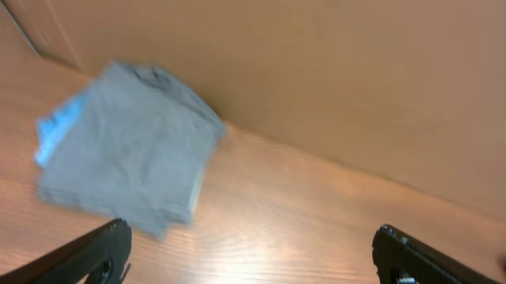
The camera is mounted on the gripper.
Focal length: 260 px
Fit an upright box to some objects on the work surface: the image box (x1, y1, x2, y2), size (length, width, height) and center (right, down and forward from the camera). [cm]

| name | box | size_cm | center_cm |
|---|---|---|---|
| gray cloth | [39, 62, 225, 237] | [27.6, 25.8, 10.5] | [-21.1, 0.8, 49.5] |

